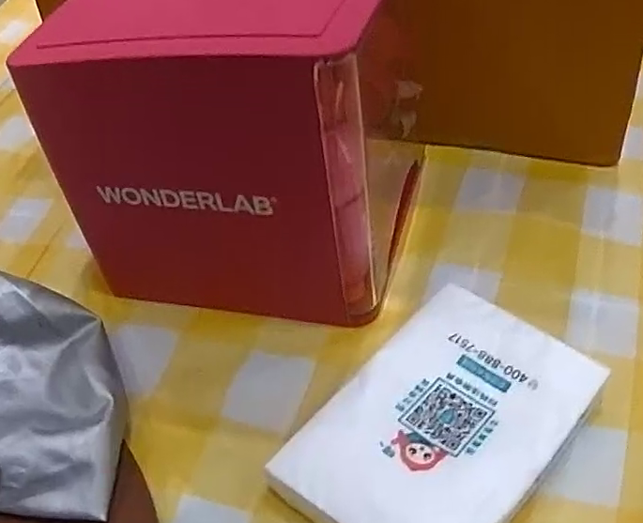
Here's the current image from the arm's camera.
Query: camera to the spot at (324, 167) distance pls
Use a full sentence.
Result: The spot at (324, 167) has a depth from the camera of 207 millimeters.
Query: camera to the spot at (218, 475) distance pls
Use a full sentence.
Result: The spot at (218, 475) has a depth from the camera of 224 millimeters.
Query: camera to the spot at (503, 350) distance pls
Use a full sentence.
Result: The spot at (503, 350) has a depth from the camera of 229 millimeters.
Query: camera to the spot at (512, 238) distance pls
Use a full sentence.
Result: The spot at (512, 238) has a depth from the camera of 284 millimeters.
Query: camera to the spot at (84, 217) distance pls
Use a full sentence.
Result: The spot at (84, 217) has a depth from the camera of 255 millimeters.
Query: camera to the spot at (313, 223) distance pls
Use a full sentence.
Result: The spot at (313, 223) has a depth from the camera of 226 millimeters.
